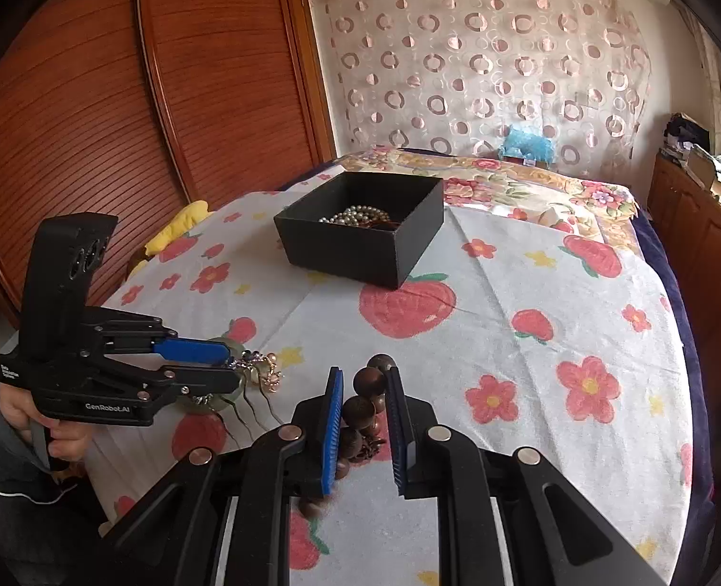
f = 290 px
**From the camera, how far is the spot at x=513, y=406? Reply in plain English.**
15.2 centimetres, roughly.

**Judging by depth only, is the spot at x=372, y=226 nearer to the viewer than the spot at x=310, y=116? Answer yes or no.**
yes

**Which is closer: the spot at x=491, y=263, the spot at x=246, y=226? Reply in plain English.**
The spot at x=491, y=263 is nearer.

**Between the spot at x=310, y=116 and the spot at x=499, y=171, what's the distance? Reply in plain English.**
The distance is about 91.9 centimetres.

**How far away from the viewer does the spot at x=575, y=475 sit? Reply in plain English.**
Somewhere near 10.7 centimetres.

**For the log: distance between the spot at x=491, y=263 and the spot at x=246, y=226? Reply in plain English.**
Estimated: 33.3 centimetres.

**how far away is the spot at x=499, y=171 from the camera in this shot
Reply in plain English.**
111.9 centimetres, roughly.

